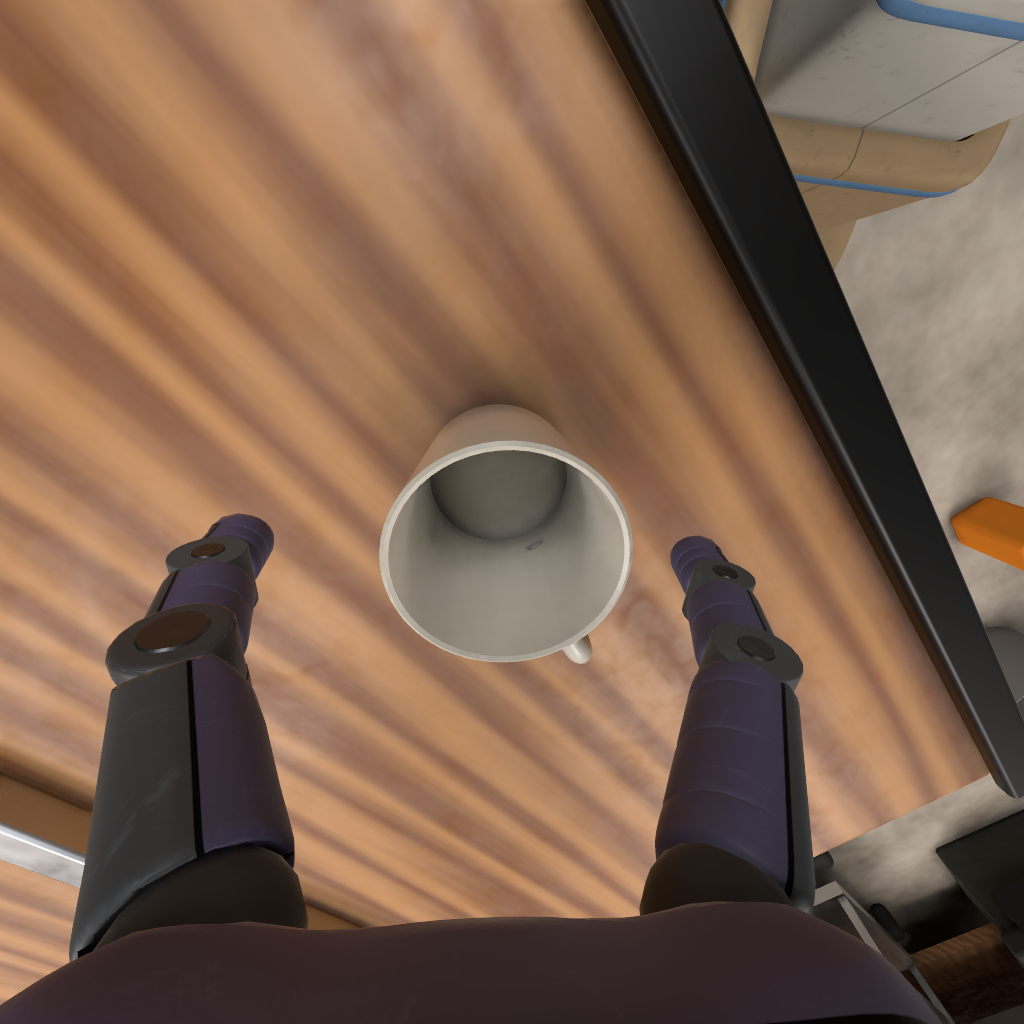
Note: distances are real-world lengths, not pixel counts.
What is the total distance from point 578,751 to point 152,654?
33.8 centimetres

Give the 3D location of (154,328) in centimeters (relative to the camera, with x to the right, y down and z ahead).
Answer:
(-17.2, -8.9, 19.5)

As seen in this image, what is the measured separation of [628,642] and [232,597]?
26.0 cm

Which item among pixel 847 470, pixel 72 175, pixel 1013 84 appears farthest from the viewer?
pixel 1013 84

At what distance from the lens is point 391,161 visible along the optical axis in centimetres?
17.5

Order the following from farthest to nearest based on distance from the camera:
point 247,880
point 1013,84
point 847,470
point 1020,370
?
point 1020,370 → point 1013,84 → point 847,470 → point 247,880

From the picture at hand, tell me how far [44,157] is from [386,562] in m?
0.225

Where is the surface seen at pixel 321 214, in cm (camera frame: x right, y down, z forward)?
(-8.6, -13.4, 18.1)

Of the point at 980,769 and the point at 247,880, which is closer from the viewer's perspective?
the point at 247,880

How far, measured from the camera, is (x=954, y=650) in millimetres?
291

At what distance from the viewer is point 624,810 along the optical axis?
0.371 m

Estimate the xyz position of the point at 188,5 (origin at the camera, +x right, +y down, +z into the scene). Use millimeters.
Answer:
(-123, -192, 153)

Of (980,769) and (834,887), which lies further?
(834,887)

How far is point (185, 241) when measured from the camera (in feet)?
0.597

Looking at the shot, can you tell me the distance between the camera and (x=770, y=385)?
22.5cm

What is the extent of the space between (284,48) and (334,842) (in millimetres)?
526

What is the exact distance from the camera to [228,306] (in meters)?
0.193

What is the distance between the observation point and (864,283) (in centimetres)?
92.7

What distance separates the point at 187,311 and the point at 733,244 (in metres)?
0.257

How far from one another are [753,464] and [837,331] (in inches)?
3.00

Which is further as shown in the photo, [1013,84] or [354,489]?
[1013,84]

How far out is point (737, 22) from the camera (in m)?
0.385

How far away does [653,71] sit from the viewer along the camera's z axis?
156 mm
